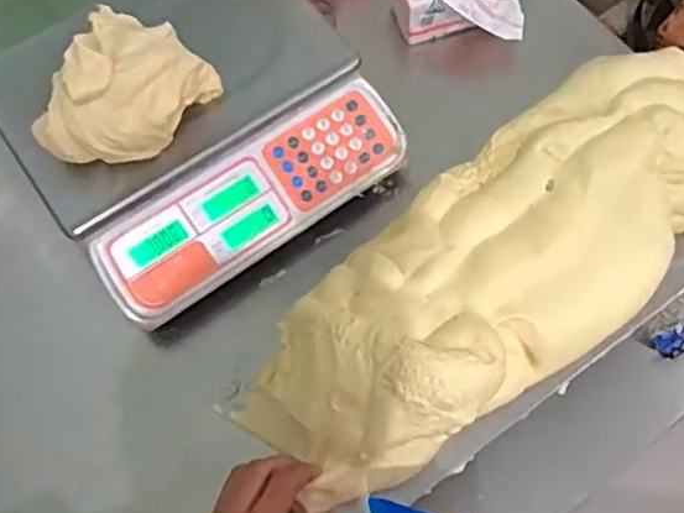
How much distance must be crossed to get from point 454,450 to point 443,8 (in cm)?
48.7

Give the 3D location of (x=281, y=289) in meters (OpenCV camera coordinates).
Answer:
(-0.061, 0.034, 0.750)

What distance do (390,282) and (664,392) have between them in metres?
0.489

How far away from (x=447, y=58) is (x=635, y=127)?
263 mm

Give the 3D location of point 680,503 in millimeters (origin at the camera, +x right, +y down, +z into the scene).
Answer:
(674, 492, 1417)

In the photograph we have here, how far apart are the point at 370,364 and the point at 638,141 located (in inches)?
13.99

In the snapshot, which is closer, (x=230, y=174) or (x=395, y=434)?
(x=395, y=434)

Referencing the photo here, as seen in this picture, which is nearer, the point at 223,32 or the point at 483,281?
the point at 483,281

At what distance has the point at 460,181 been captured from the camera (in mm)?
722

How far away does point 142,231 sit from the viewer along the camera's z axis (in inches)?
27.08

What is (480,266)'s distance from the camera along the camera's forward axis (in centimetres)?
67.0

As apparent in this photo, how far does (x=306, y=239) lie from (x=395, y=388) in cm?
21.0

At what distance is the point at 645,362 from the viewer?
924mm

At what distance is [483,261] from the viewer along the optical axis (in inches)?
26.43

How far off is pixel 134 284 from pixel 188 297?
0.051 metres

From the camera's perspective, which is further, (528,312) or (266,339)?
(266,339)

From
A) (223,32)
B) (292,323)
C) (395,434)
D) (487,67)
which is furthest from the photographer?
(487,67)

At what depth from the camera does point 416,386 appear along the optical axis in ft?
1.948

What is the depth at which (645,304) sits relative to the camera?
69.8cm

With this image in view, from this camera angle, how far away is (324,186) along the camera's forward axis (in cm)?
72.8

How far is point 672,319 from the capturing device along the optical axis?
92.2 cm

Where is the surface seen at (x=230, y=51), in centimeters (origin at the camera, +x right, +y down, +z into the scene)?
(-11.1, -20.6, 73.0)

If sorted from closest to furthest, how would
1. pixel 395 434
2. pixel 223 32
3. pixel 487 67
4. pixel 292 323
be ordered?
1. pixel 395 434
2. pixel 292 323
3. pixel 223 32
4. pixel 487 67
